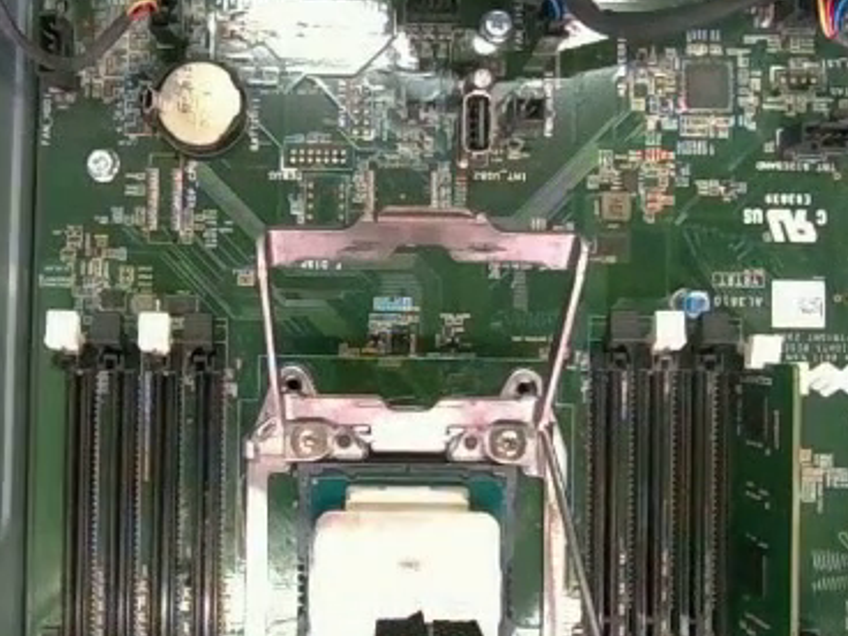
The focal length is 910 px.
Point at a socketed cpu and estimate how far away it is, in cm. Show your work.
Position in the image: (390, 556)
Edges: (307, 593), (503, 593)
Size in the image = 503 - 307 = 196 px
Physical size ≈ 4.6 cm
Depth = focal length · physical size / size in the image = 910 · 4.6 / 196 = 21.4 cm
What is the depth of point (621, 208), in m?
0.221
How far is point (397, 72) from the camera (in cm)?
22.4
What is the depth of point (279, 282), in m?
0.222
